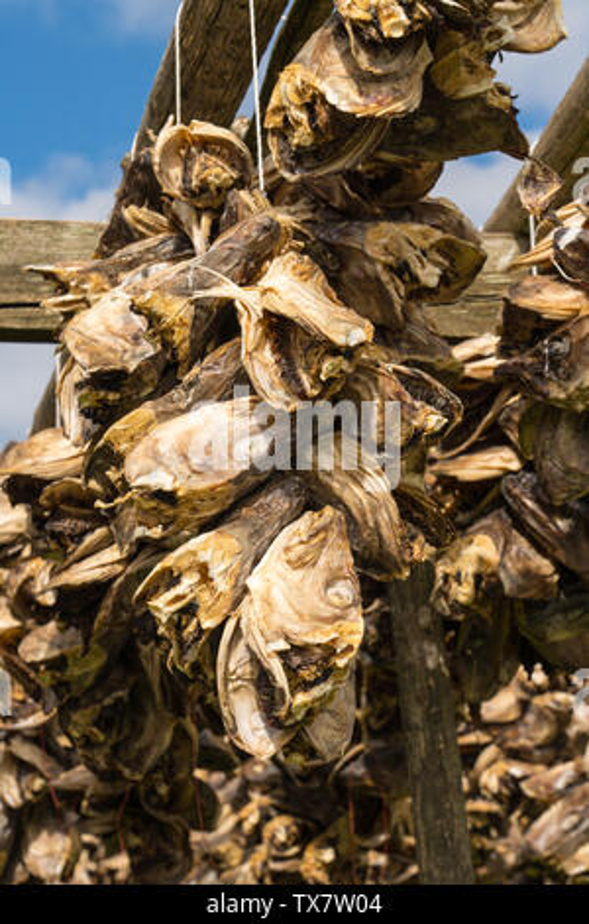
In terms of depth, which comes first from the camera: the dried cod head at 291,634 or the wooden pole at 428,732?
the dried cod head
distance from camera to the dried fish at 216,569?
approx. 1.79 m
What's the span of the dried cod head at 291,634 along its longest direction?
approx. 0.26 m
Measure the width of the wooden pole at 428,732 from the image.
approx. 0.09 m
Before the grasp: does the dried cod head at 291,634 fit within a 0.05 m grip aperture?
no
